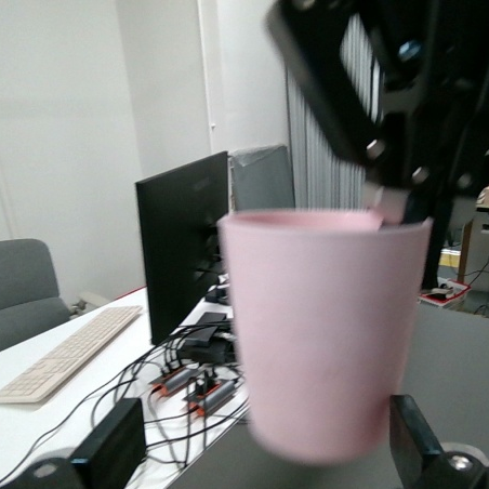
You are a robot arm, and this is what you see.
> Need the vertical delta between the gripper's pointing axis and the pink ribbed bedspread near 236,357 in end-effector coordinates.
This photo doesn't show any pink ribbed bedspread.
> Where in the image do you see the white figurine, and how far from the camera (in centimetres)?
This image doesn't seem to have a white figurine in it.
> How much should the claw move across and up or down to aim at the cup near 318,325?
Right 1.8 cm, up 4.6 cm.
